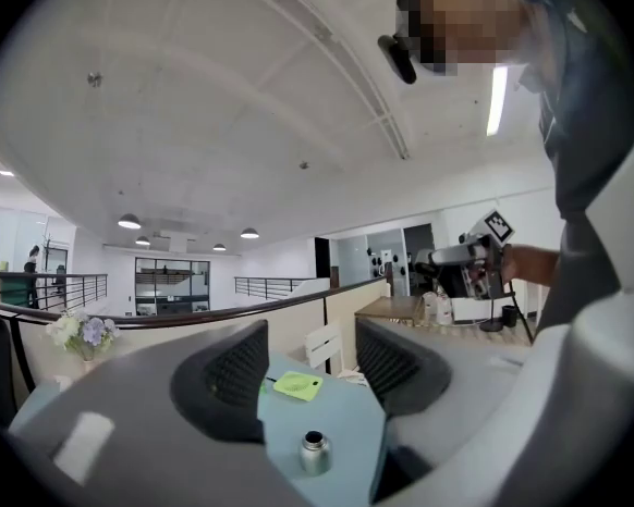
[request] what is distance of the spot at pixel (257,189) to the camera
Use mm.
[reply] Approx. 4154 mm
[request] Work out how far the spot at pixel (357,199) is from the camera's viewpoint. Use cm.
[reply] Approx. 372 cm
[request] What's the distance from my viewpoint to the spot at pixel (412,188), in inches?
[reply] Approx. 119 in
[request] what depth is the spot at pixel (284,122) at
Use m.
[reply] Approx. 2.13 m
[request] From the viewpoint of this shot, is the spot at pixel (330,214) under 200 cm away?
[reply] Nope
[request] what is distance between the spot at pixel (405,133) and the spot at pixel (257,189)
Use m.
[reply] Approx. 3.76 m
